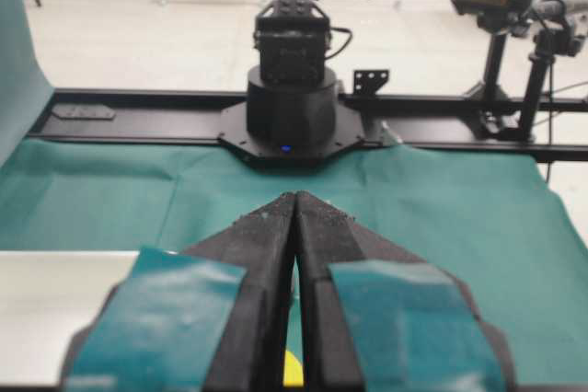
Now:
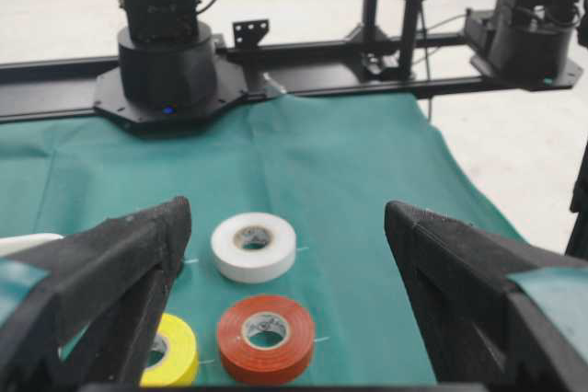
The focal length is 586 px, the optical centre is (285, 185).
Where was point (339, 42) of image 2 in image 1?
[457, 98]
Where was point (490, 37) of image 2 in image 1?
out of view
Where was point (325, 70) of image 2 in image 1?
[440, 124]
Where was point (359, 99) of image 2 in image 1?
[476, 156]
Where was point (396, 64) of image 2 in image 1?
[515, 125]
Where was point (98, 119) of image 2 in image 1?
[220, 149]
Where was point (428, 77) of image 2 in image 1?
[549, 141]
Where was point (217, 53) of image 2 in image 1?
[338, 98]
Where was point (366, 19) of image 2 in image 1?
[488, 78]
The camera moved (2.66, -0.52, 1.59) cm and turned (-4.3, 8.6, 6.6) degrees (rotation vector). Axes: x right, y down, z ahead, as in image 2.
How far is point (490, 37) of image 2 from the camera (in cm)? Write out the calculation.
In image 1: out of view, so can't triangulate
Estimated depth ≈ 89.5 cm
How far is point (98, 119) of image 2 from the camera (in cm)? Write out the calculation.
In image 1: (220, 149)
Lens distortion: small
Without the rotation = (220, 149) rotated by (4.3, -8.6, -6.6) degrees = (122, 116)
Parallax in x = 122 − 98 = 24 px
Pixels from centre = 122 − 285 = -163 px
Depth = (focal length × move right − pixels from centre × move ahead) ÷ parallax = (586 × 2.66 − (-163) × 1.59) ÷ 24 = (1558.76 − (-259.17)) ÷ 24 = 1817.93 ÷ 24 = 75.7 cm
